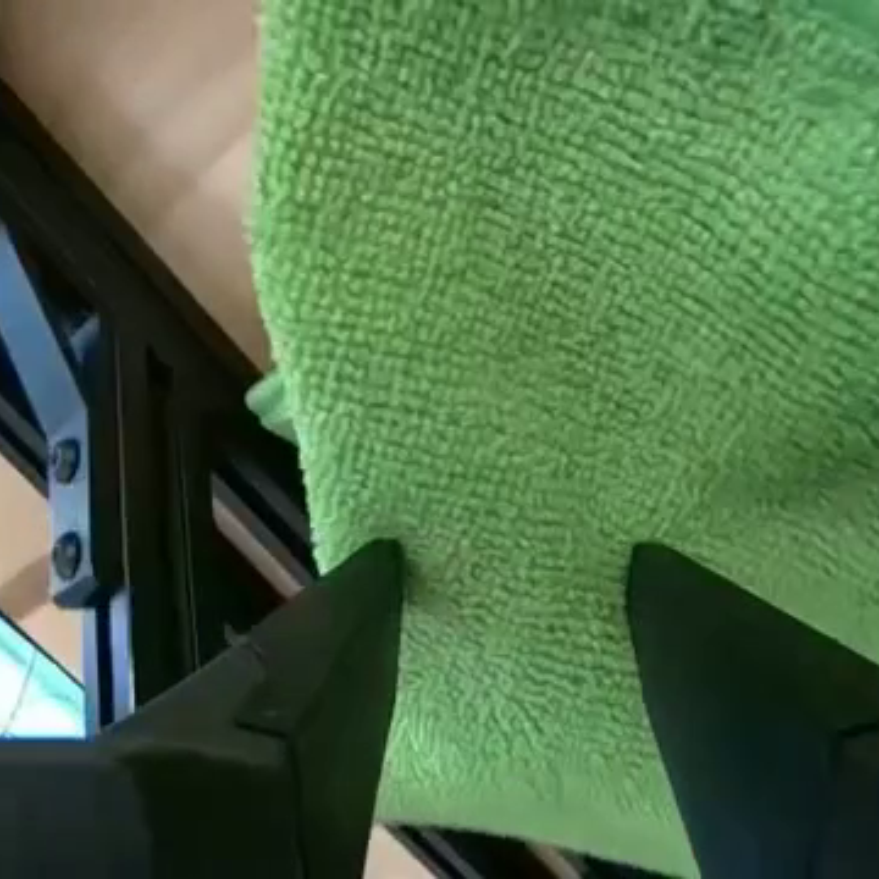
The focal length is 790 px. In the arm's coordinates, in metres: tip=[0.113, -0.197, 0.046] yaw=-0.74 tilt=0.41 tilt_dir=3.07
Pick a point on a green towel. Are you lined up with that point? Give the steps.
Green towel: pixel (743, 272)
Spot straight below the gripper: (533, 561)
Gap right in the image: about 0.020 m
Gap up in the image: about 0.039 m
Image right, in the arm's axes = (cos(yaw), sin(yaw)) = (cos(-0.74), sin(-0.74)) = (0.738, -0.674)
Image up, in the arm's axes = (-sin(yaw), cos(yaw)) = (0.674, 0.738)
Move = gap right * image right + gap up * image up = 0.020 * (0.738, -0.674) + 0.039 * (0.674, 0.738) = (0.041, 0.015) m
Target = tip + move = (0.113, -0.197) + (0.041, 0.015) = (0.154, -0.182) m
Length of the move = sqrt(0.041^2 + 0.015^2) = 0.044 m
Lined up (within 0.02 m)? 0.044 >= 0.02, so no
